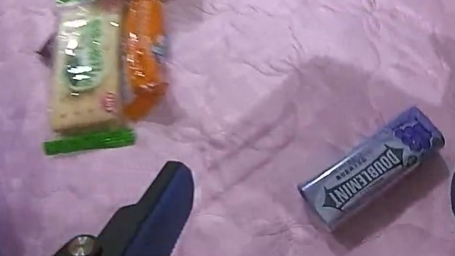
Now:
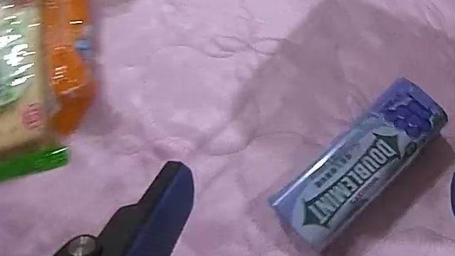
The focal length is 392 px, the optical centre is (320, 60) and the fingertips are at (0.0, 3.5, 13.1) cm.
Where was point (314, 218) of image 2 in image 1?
[332, 202]
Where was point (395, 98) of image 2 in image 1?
[405, 120]
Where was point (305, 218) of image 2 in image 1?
[325, 201]
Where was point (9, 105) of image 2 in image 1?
[88, 90]
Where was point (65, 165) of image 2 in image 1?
[131, 145]
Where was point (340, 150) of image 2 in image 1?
[358, 154]
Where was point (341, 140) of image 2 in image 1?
[359, 147]
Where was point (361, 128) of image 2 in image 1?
[376, 140]
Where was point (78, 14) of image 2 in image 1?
[154, 25]
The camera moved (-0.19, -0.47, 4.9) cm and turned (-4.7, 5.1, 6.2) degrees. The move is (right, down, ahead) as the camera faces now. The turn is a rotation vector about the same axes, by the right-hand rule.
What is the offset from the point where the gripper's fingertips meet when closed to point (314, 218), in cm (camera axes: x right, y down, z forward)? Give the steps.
Match in image 1: (332, 202)
Lens distortion: significant, but it mostly cancels in the depth
With the camera's turn undone = (332, 202) rotated by (4.7, -5.1, -6.2) degrees = (310, 166)
Parallax in y = 166 − 218 = -52 px
Pixels from centre = 166 − 60 = 106 px
Depth = (focal length × move down − pixels from centre × move ahead) / parallax = (392 × (-0.47) − 106 × 4.9) / (-52) = (-184.24 − 519.4) / (-52) = -703.64 / (-52) = 13.5 cm
Right of the camera ≈ -0.2 cm
Down from the camera ≈ 5.7 cm
Offset = (right, down, depth) − fingertips = (-0.2, 5.7, 13.5) − (0.0, 3.5, 13.1) = (-0.2, 2.2, 0.4) cm
If I closed now, would that point be between the fingertips? no
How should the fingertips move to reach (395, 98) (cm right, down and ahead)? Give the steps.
Match in image 1: (405, 120)
Lens distortion: too large to triangulate
Estimated depth ≈ 15.8 cm
Right of the camera = (x − centre x) × depth / focal length = (395 − 320) × 15.8 / 392 = 3.0 cm
Down from the camera = (y − centre y) × depth / focal length = (98 − 60) × 15.8 / 392 = 1.5 cm
Offset = (right, down, depth) − fingertips = (3.0, 1.5, 15.8) − (0.0, 3.5, 13.1) = (3.0, -2.0, 2.7) cm
If I closed now, would that point be between the fingertips? no
